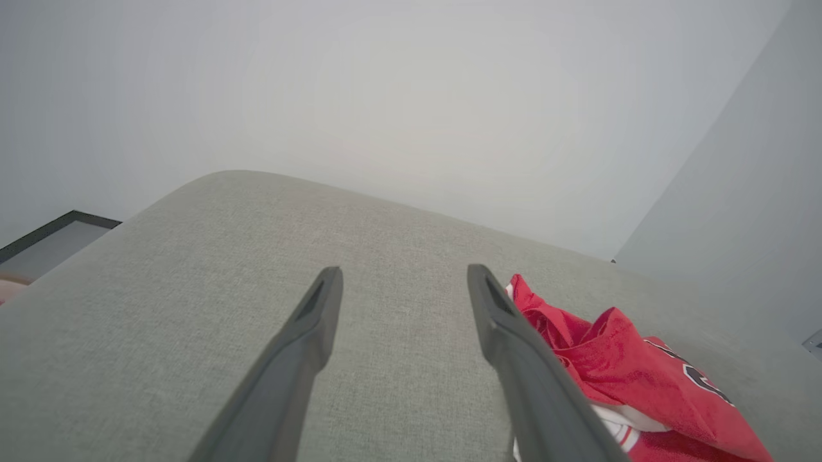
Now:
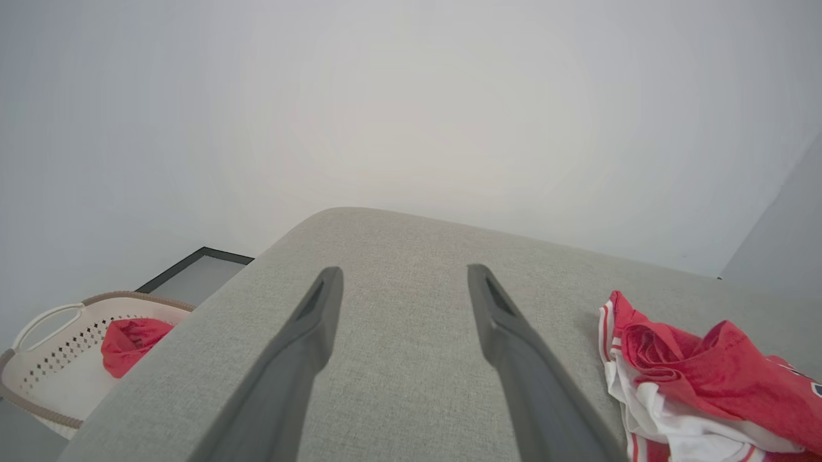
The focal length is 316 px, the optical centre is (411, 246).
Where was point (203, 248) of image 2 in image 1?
[72, 211]
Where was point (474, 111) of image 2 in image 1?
[397, 76]
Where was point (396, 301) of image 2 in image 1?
[284, 283]
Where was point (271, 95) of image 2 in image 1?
[155, 27]
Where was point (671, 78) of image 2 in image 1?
[588, 66]
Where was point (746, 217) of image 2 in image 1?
[639, 206]
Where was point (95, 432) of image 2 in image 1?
out of view
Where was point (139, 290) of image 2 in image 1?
out of view
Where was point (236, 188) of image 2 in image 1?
[113, 141]
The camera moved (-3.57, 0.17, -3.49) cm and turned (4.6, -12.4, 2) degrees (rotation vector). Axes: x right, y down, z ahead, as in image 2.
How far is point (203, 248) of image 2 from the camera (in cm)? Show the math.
In image 1: (72, 211)
Lens distortion: too large to triangulate
Depth ≈ 101.0 cm
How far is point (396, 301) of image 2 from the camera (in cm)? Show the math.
In image 1: (284, 283)
Lens distortion: small
Corrected for the turn = (284, 283) rotated by (-4.6, 12.4, -2) degrees = (359, 309)
Shift in x = 359 − 396 = -37 px
Pixels from centre = 359 − 411 = -52 px
Depth = (focal length × move right − pixels from centre × move ahead) ÷ shift = (316 × (-3.57) − (-52) × (-3.49)) ÷ (-37) = (-1128.12 − 181.48) ÷ (-37) = -1309.6 ÷ (-37) = 35.4 cm
